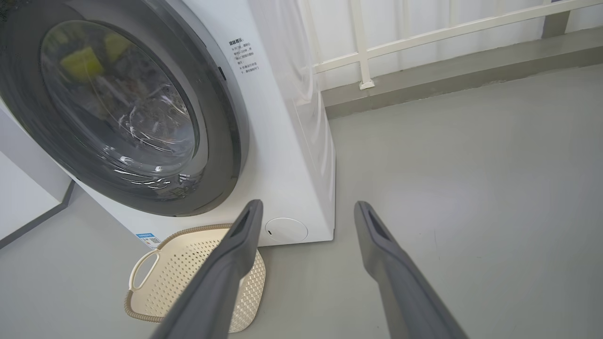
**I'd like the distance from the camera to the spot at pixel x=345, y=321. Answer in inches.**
Roughly 17 inches

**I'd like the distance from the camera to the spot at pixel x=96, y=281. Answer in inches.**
Roughly 29 inches

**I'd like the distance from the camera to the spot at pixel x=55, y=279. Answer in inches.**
Roughly 31 inches

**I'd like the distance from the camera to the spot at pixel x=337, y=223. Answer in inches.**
Roughly 24 inches

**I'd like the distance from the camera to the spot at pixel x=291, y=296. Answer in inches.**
Roughly 20 inches

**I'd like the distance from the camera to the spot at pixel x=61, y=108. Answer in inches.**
Roughly 17 inches

